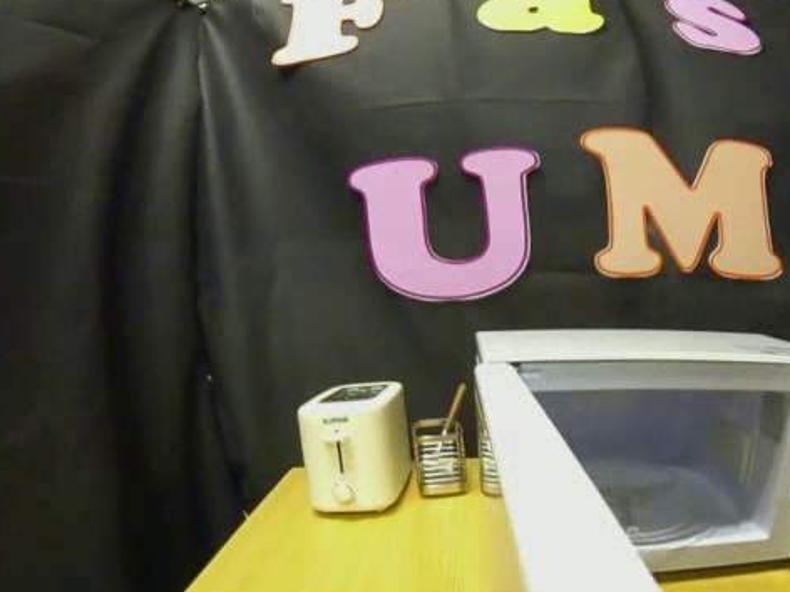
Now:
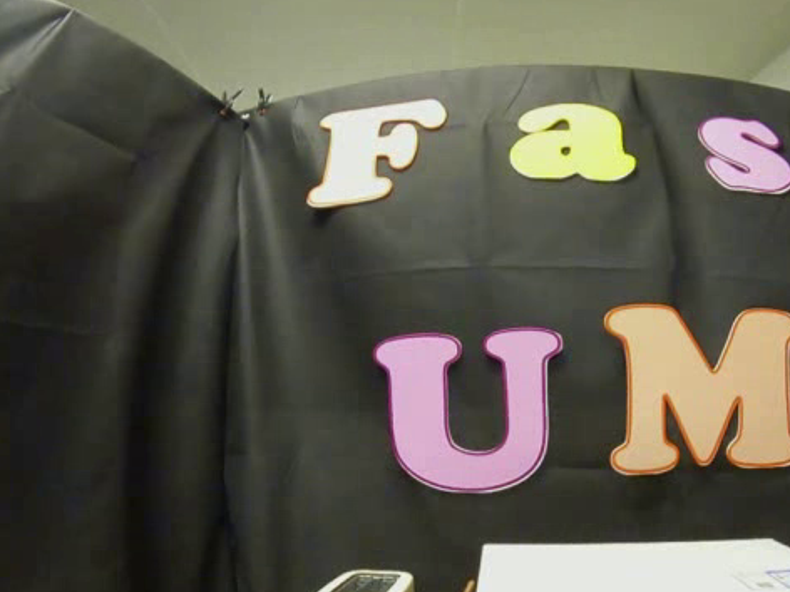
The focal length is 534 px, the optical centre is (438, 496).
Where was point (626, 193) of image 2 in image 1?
[595, 43]
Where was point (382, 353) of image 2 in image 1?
[356, 179]
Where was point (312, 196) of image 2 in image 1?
[276, 56]
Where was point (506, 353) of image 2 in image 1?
[483, 170]
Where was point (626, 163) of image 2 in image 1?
[594, 20]
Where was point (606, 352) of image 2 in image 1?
[584, 167]
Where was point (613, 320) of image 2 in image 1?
[589, 140]
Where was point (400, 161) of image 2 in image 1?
[366, 22]
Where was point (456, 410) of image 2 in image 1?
[435, 224]
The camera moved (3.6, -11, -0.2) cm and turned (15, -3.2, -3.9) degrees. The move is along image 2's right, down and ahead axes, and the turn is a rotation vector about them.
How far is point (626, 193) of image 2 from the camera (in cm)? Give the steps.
Match in image 1: (595, 43)
Lens distortion: too large to triangulate
Depth ≈ 74.8 cm
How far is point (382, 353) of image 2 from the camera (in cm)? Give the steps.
Match in image 1: (356, 179)
Lens distortion: too large to triangulate
Depth ≈ 84.7 cm
